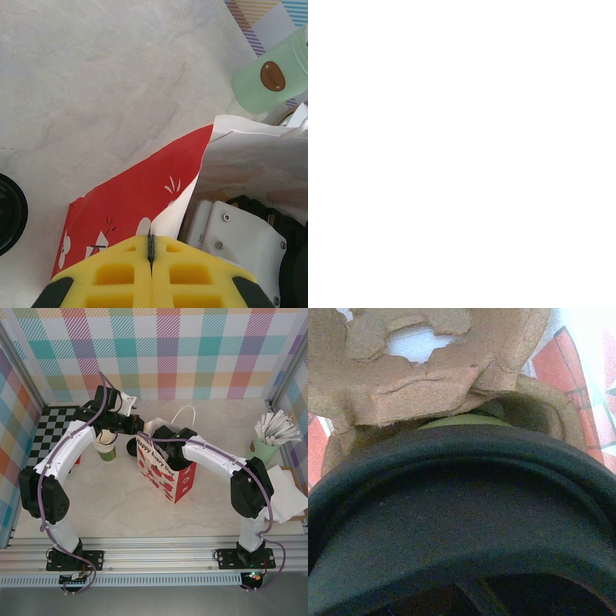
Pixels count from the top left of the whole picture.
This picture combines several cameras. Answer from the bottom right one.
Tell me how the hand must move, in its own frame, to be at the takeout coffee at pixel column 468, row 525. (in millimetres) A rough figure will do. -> 1 mm to the left, 38 mm up and 25 mm back
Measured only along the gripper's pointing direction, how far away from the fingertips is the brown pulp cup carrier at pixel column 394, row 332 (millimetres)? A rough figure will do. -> 58 mm
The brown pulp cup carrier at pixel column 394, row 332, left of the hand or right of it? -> left
